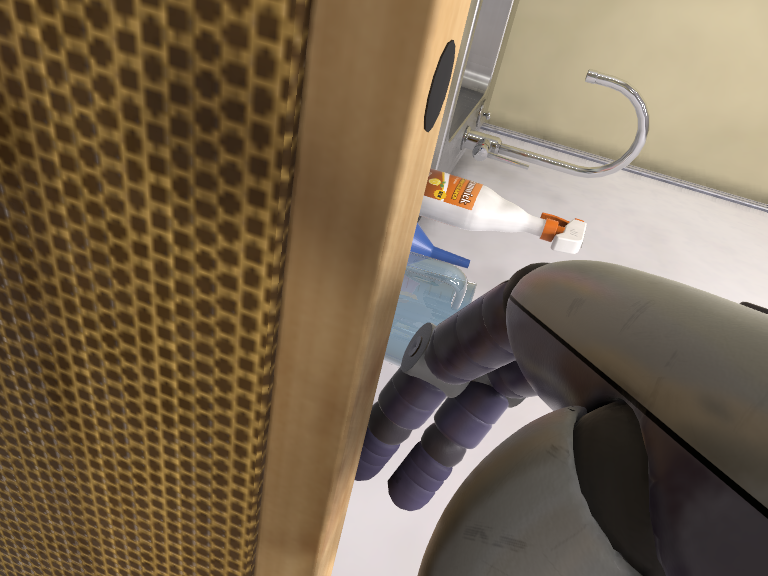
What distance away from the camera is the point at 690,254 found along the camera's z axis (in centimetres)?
123.4

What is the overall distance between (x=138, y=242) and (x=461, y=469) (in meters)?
0.604

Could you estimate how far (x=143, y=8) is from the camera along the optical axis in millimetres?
87

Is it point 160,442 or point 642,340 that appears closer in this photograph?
point 642,340

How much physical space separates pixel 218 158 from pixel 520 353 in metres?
0.066

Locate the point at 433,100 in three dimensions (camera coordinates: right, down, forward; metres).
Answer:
(0.008, -0.029, 0.090)

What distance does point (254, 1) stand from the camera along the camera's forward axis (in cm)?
8.1

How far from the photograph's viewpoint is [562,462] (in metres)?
0.078

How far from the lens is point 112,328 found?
0.415 feet

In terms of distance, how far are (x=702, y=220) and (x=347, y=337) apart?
1509mm

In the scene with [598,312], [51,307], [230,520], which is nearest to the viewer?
[598,312]

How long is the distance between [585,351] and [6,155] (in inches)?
4.30

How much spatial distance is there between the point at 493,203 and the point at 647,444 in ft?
2.755

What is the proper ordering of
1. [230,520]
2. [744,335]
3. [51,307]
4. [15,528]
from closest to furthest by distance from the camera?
[744,335], [51,307], [230,520], [15,528]

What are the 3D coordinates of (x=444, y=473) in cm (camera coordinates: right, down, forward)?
(2.0, 6.1, 19.6)

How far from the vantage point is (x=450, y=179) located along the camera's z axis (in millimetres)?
914

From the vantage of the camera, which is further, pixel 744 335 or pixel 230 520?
pixel 230 520

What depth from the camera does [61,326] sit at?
0.132 m

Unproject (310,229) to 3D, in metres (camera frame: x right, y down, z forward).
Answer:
(-0.012, -0.010, 0.099)

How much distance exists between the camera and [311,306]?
0.353 feet

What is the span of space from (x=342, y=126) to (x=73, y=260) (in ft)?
0.221

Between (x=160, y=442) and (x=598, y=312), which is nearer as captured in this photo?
(x=598, y=312)

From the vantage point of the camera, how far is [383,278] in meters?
0.102
